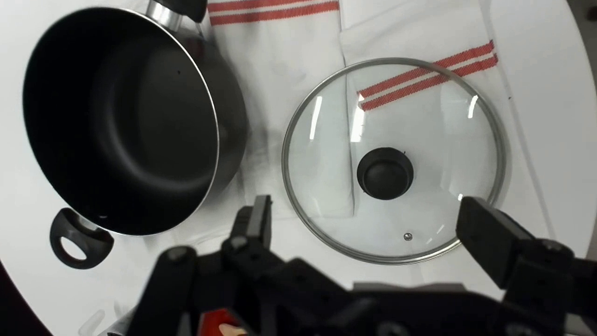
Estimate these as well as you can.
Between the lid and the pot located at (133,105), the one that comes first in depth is the lid.
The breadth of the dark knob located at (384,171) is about 0.059 m.
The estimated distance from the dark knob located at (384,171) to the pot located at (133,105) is 0.343 m.
